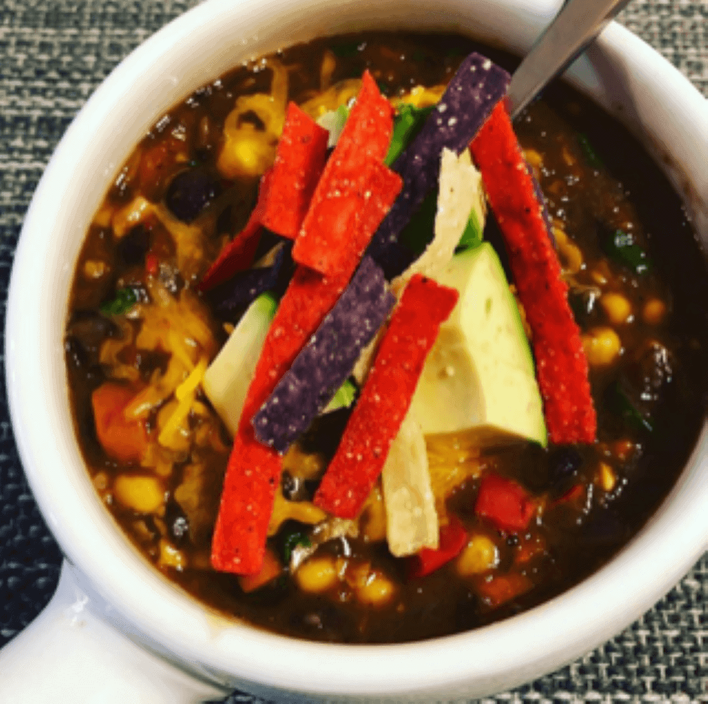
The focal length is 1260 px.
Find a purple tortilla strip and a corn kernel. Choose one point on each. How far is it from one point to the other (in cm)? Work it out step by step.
Purple tortilla strip: at (438, 136), depth: about 21.6 cm
Corn kernel: at (140, 493), depth: about 22.1 cm
Gap in the image plane: about 8.1 cm
Depth gap = 22.1 - 21.6 = 0.5 cm
Total distance = sqrt(gap in the image plane^2 + depth gap^2) = sqrt(8.1^2 + 0.5^2) = 8.1 cm
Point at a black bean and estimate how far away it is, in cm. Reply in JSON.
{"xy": [88, 335], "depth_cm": 22.5}
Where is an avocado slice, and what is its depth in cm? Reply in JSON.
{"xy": [481, 361], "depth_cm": 21.4}
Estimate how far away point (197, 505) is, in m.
0.222
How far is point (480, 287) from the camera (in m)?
0.216
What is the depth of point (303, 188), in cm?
21.8
